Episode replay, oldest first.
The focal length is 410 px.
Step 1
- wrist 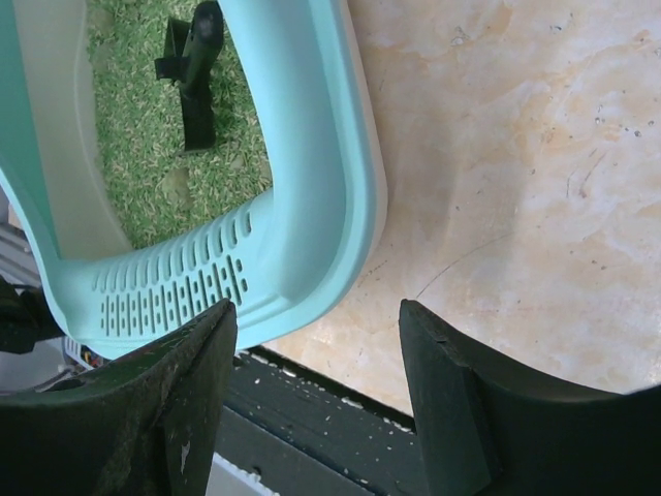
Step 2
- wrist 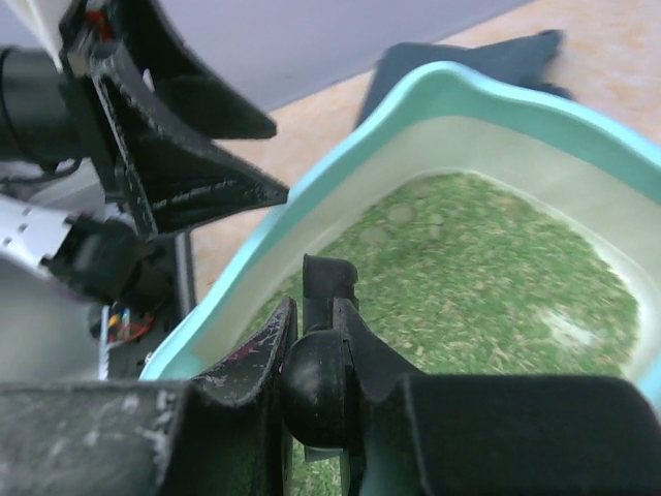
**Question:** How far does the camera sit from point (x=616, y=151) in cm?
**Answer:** 29.2cm.

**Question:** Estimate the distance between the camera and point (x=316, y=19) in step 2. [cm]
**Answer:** 58.6cm.

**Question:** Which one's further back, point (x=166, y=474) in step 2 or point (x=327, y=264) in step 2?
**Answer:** Point (x=327, y=264) in step 2.

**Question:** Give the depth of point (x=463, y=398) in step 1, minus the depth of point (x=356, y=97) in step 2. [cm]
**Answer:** -50.8cm.

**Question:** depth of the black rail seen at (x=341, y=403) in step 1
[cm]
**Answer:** 32.6cm.

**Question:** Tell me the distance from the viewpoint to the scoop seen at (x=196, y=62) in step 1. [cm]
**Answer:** 23.3cm.

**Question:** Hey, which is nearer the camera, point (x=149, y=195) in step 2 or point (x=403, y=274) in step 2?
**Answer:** Point (x=149, y=195) in step 2.

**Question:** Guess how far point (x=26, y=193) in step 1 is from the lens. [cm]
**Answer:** 34.7cm.

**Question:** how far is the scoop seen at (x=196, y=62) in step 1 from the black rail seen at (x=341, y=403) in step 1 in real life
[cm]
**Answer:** 26.5cm.

